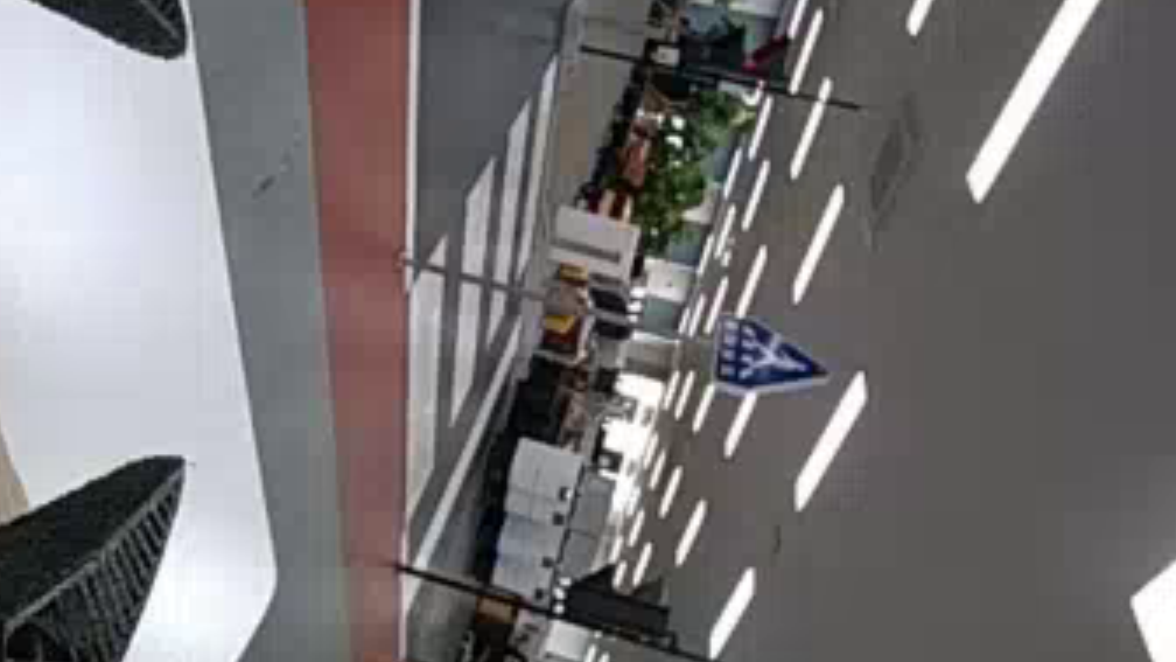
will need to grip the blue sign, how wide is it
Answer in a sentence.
It measures about 0.42 m.
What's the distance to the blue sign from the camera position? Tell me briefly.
Around 3.25 m.
